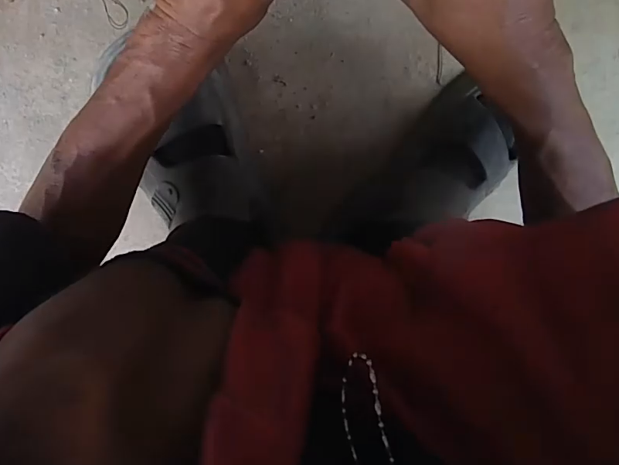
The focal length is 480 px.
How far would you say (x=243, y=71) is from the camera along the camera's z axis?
383 mm

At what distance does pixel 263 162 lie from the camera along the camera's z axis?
444 mm

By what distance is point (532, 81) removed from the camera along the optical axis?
0.191 meters

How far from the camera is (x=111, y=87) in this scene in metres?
0.244

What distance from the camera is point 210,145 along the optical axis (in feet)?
1.225

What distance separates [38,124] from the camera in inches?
14.82
